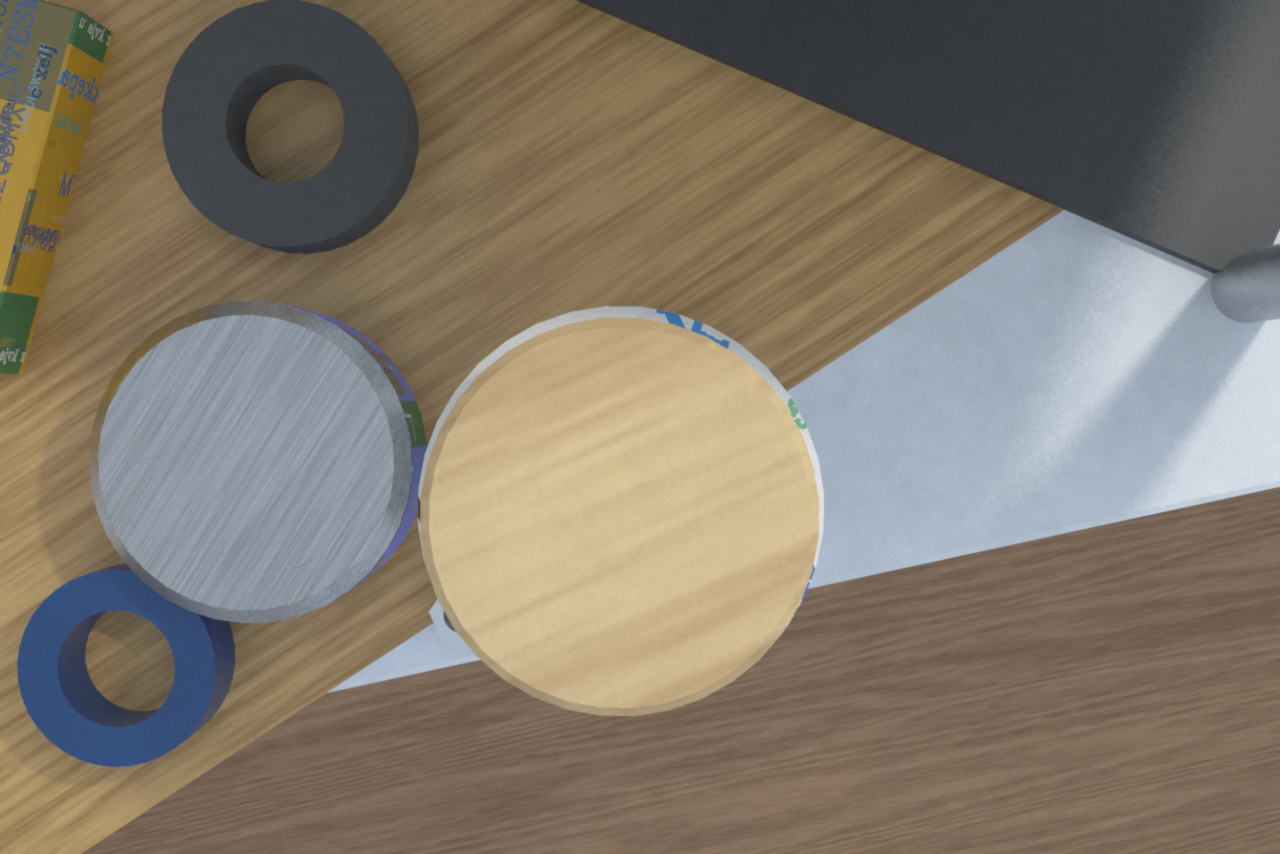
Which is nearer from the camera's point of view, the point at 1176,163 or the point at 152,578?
the point at 152,578

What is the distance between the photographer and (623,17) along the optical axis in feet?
1.272

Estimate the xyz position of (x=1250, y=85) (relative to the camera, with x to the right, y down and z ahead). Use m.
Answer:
(0.171, -0.096, 0.386)

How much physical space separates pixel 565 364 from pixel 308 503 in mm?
126

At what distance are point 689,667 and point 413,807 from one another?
833mm

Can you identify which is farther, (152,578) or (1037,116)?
(1037,116)

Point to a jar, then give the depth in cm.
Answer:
(620, 510), 26.2 cm

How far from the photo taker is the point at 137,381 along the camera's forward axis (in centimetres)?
35.8

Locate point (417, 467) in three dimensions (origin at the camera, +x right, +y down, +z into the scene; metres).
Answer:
(-0.060, 0.011, 0.371)

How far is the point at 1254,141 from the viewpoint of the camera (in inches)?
15.22

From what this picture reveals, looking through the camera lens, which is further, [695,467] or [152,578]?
[152,578]

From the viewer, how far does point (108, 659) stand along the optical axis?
395mm

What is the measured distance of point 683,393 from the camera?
261 millimetres

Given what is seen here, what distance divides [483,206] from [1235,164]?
0.212 meters

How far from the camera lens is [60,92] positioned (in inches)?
14.49

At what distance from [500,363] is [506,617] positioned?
4.8 cm

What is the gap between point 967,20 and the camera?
386 millimetres

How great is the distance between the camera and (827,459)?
1.294 ft
